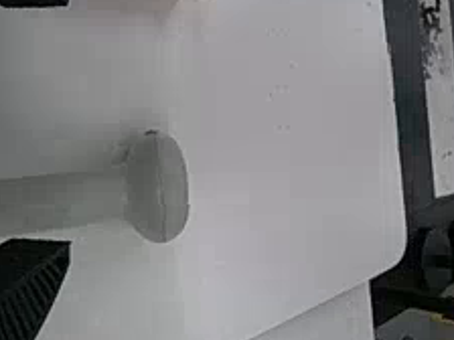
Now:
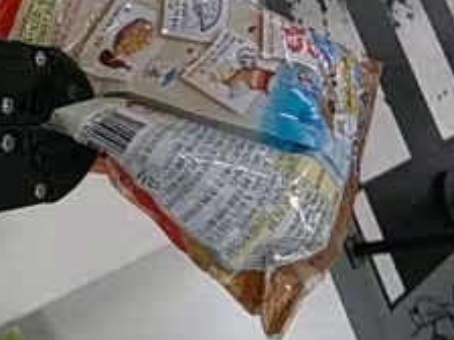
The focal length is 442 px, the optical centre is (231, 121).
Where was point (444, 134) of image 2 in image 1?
[437, 193]
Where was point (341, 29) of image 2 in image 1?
[379, 67]
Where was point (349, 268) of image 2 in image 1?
hidden
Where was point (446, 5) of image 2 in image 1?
out of view
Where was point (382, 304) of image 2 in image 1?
hidden
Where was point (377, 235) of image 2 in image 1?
hidden
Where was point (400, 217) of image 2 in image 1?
hidden
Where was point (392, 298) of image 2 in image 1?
hidden
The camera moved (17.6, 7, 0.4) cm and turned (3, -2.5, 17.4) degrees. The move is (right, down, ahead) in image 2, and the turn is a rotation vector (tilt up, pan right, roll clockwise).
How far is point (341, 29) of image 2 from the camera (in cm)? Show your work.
In image 1: (379, 67)
Lens distortion: small
Without the rotation = (379, 67) rotated by (-3, 2.5, -17.4) degrees = (380, 44)
Parallax in x = 380 - 341 = 39 px
Pixels from centre = 380 - 231 = 149 px
Depth = (focal length * move right - pixels from centre * move ahead) / parallax = (442 * 17.6 - 149 * 0.4) / 39 = (7779.2 - 59.6) / 39 = 7719.6 / 39 = 197.9 cm
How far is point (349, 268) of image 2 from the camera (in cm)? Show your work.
In image 1: hidden, so can't triangulate
Depth by eye: about 155.4 cm
